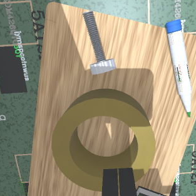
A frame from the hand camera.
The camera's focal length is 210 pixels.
How far away does the marker located at x=180, y=62 sit from the point where this was shot (meters)?
0.228 m

How far away does pixel x=84, y=9 sit from the point where this was shot (meters)?
0.240 m

How far away does pixel x=105, y=134 sit from the point where this was shot (meters)?
0.275 m

How far away does pixel x=34, y=148 sit from the point where this was shot (meters)?
0.289 m

How far away does the bolt located at x=101, y=62 sit from the point where this was shot (meters)?
0.224 m

